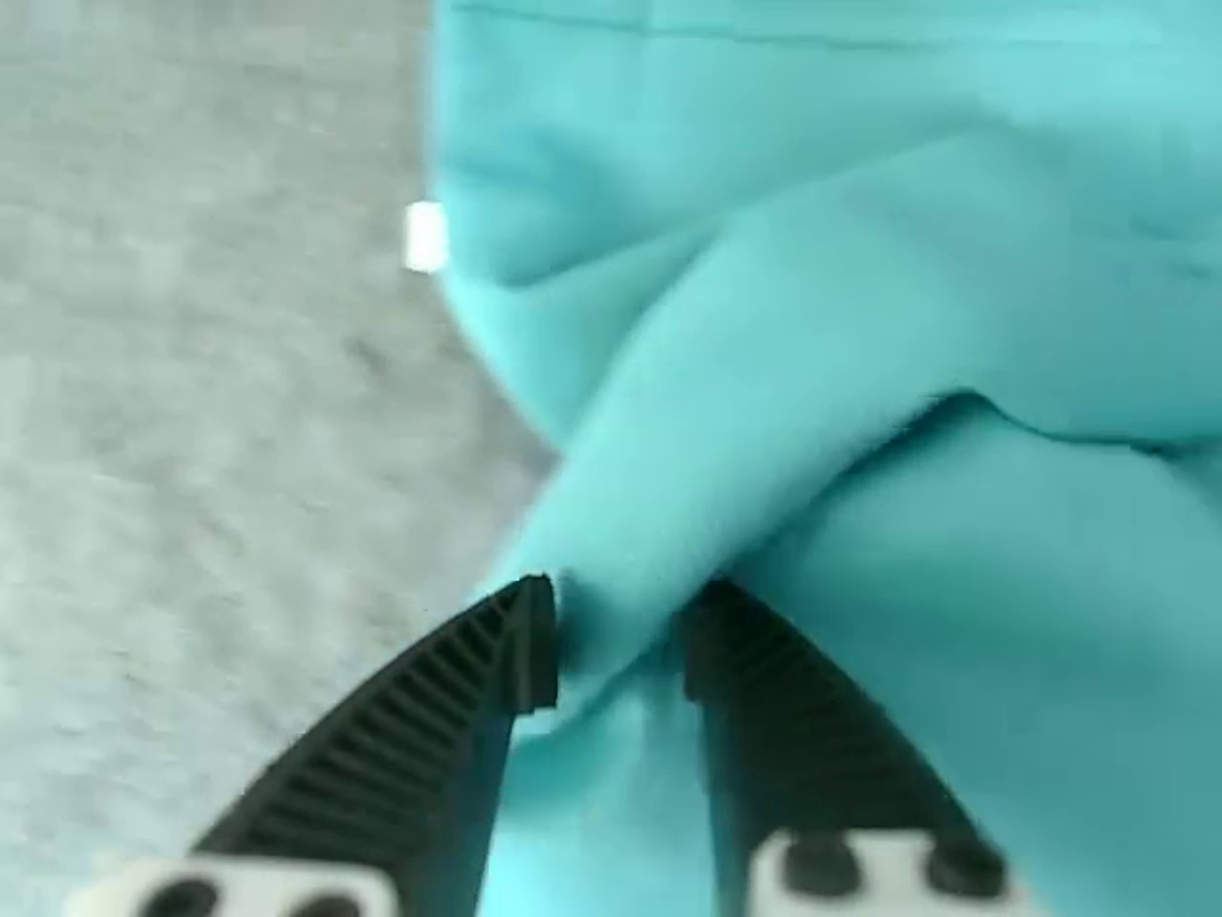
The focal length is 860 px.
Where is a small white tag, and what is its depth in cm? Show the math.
Location: (426, 237)
Opposite edges: (425, 201), (425, 274)
Size in the image = 274 - 201 = 73 px
Actual size ≈ 1.5 cm
Distance from the camera = focal length * actual size / size in the image = 860 * 1.5 / 73 = 17.7 cm
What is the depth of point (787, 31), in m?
0.154
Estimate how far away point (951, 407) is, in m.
0.139
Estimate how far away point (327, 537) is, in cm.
19.8
